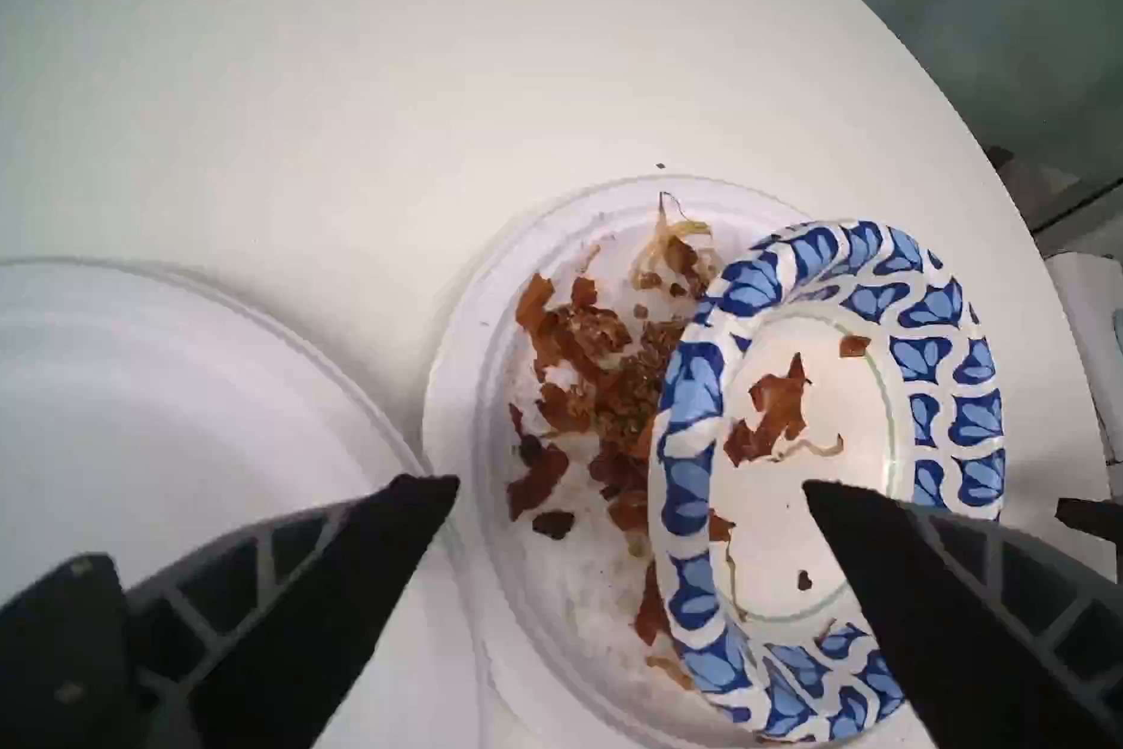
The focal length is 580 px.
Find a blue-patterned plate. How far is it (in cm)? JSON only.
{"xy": [878, 325], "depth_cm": 23.9}
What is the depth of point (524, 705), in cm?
16.2
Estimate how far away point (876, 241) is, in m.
0.199
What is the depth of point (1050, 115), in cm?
112.4
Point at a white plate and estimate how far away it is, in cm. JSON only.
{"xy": [61, 407], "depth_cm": 14.7}
